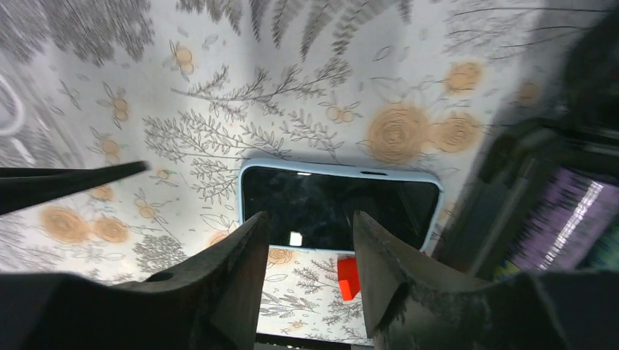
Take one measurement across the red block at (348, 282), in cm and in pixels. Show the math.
Actual span ≈ 3.4 cm
Edges: (345, 258), (351, 299)
Apparent span = √((351 − 345)² + (299 − 258)²) = 41 px
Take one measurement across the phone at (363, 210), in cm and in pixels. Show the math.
Actual span ≈ 15.1 cm
Edges: (239, 200), (436, 217)
Apparent span = √((436 − 239)² + (217 − 200)²) = 198 px
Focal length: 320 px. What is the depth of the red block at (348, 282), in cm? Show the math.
Depth = focal length × actual span ÷ apparent span = 320 × 3.4 ÷ 41 = 26.5 cm
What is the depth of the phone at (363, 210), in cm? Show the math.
Depth = focal length × actual span ÷ apparent span = 320 × 15.1 ÷ 198 = 24.4 cm
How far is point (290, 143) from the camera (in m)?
0.230
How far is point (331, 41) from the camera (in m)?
0.197
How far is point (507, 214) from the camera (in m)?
0.191
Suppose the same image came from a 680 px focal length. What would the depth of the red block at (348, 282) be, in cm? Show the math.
Depth = focal length × actual span ÷ apparent span = 680 × 3.4 ÷ 41 = 56.4 cm
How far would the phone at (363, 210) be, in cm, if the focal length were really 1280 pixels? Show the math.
Depth = focal length × actual span ÷ apparent span = 1280 × 15.1 ÷ 198 = 97.6 cm
